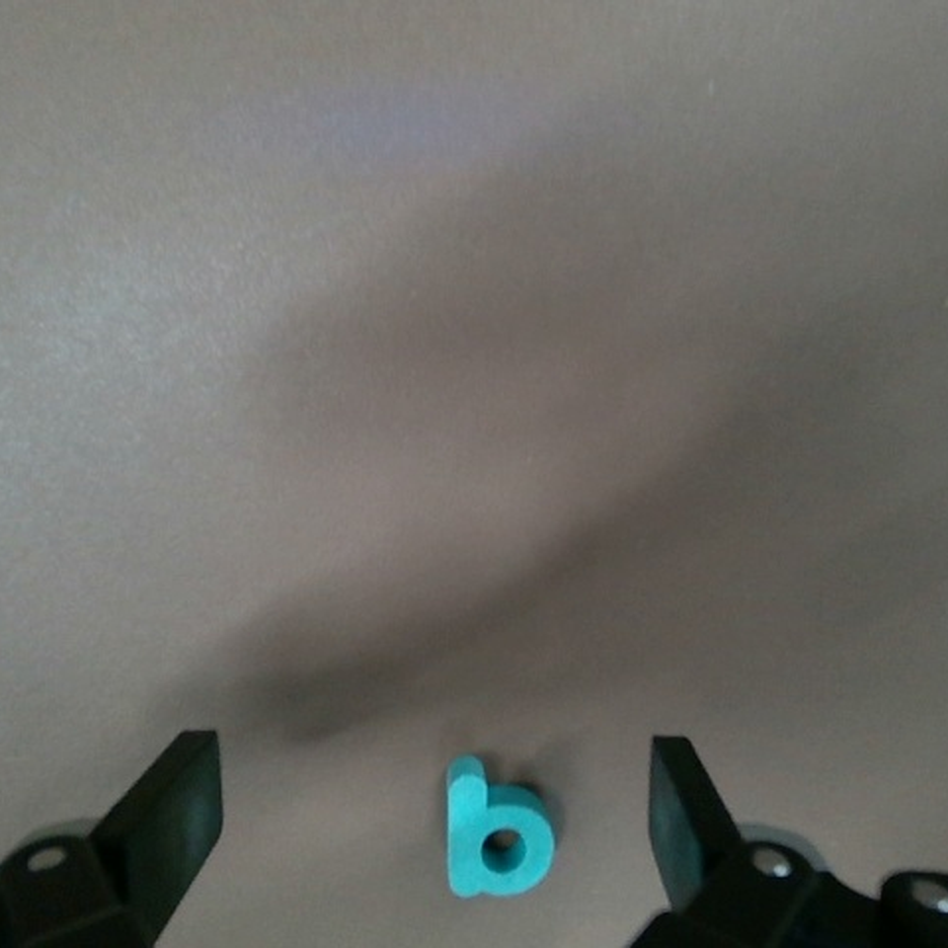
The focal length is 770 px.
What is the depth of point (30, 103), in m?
0.143
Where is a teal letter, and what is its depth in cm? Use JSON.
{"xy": [480, 810], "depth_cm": 17.0}
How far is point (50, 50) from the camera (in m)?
0.142
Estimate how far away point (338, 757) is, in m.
0.175
